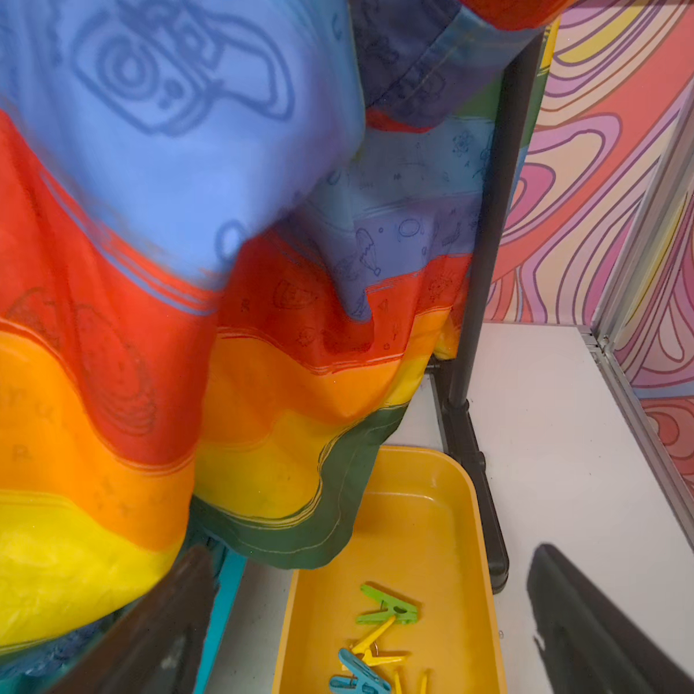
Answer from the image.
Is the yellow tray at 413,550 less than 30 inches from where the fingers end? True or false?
true
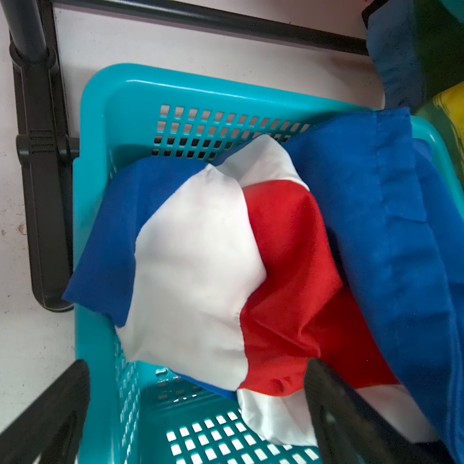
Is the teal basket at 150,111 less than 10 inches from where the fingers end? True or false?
true
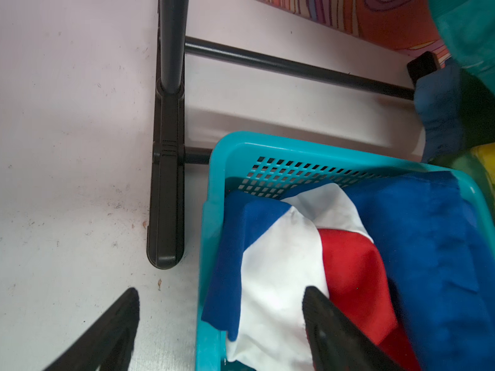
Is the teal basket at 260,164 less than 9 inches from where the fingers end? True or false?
true
